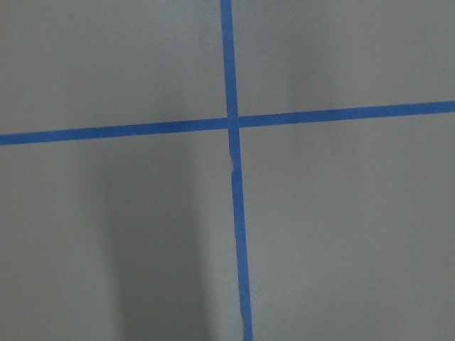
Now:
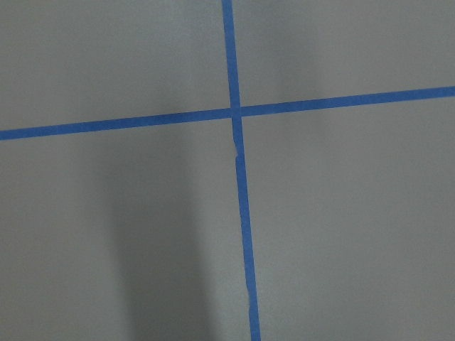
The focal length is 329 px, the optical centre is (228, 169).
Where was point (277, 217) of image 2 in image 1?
[276, 239]
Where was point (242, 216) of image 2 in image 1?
[237, 236]
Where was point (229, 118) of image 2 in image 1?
[226, 129]
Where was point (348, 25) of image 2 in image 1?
[360, 28]
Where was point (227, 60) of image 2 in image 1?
[224, 64]
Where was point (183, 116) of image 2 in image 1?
[174, 125]
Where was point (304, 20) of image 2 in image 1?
[312, 20]
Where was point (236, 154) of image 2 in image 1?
[232, 168]
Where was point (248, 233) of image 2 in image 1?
[244, 255]
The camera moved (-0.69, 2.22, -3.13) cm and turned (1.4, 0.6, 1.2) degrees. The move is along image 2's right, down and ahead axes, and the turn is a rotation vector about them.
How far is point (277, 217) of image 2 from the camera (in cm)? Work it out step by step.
Same point in image 1: (276, 239)
Lens distortion: small
Corrected for the turn = (276, 239) rotated by (-1.4, -0.6, -1.2) degrees = (274, 246)
Disparity in y = 246 - 217 = 29 px
Pixels from centre = 246 - 169 = 77 px
Depth = (focal length · move down - pixels from centre · move ahead) / disparity = (329 · 2.22 - 77 · (-3.13)) / 29 = (730.38 - (-241.01)) / 29 = 971.39 / 29 = 33.5 cm
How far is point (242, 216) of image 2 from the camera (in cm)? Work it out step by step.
Same point in image 1: (237, 236)
Lens distortion: small
Corrected for the turn = (237, 236) rotated by (-1.4, -0.6, -1.2) degrees = (235, 244)
Disparity in y = 244 - 216 = 28 px
Pixels from centre = 244 - 169 = 75 px
Depth = (focal length · move down - pixels from centre · move ahead) / disparity = (329 · 2.22 - 75 · (-3.13)) / 28 = (730.38 - (-234.75)) / 28 = 965.13 / 28 = 34.5 cm
